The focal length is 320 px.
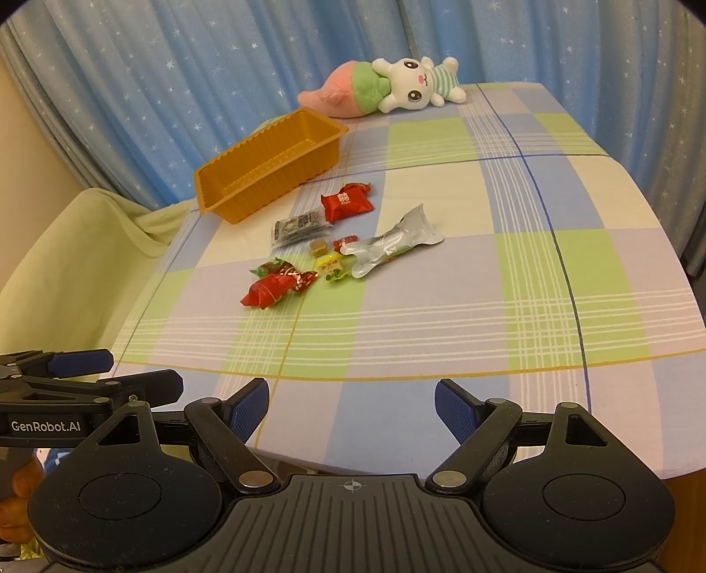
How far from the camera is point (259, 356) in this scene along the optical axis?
0.346m

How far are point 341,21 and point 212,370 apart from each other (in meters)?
0.948

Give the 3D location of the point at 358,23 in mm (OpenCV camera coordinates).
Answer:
(15, -801, 683)

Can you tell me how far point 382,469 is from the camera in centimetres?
24.2

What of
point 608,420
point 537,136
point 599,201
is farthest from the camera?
point 537,136

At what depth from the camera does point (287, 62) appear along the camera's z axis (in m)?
0.750

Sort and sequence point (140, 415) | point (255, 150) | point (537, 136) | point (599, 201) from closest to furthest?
point (140, 415), point (599, 201), point (537, 136), point (255, 150)

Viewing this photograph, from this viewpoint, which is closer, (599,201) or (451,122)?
(599,201)

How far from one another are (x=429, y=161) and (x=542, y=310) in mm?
313

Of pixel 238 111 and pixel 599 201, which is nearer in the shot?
pixel 599 201

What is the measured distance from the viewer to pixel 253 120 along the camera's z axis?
92.7 centimetres

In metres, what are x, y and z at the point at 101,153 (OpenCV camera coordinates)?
(-1.078, -0.650, 0.992)

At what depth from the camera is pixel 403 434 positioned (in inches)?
10.02

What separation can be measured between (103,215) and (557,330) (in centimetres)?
152.8

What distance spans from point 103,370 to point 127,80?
1.232 metres

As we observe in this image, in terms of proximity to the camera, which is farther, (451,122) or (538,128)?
(451,122)

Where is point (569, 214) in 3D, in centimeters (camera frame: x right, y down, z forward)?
(26.8, -11.2, 33.5)

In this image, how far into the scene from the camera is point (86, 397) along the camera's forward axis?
10.2 centimetres

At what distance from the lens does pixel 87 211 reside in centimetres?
100.3

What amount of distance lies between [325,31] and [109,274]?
1.227m

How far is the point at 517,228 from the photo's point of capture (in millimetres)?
348

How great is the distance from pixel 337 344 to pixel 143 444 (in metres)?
0.270

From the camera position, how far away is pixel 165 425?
78mm
